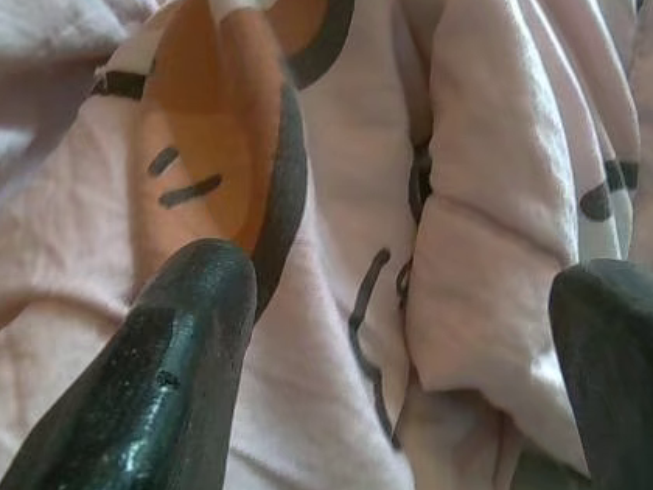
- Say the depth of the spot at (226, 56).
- 16.6 cm
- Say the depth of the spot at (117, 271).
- 14.0 cm
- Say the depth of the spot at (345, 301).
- 15.6 cm
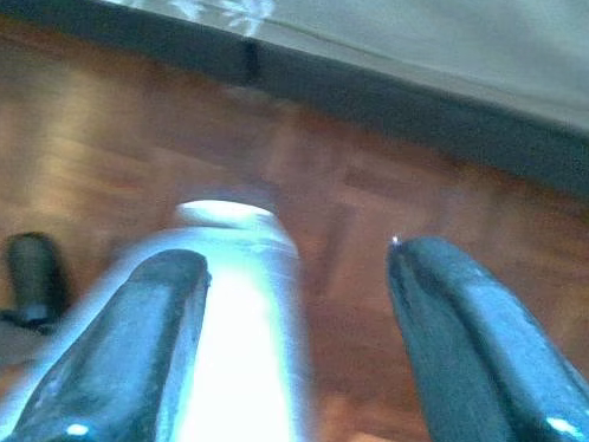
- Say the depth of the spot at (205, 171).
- 64.8 cm
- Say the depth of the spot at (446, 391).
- 7.2 cm
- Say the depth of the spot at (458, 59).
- 38.9 cm
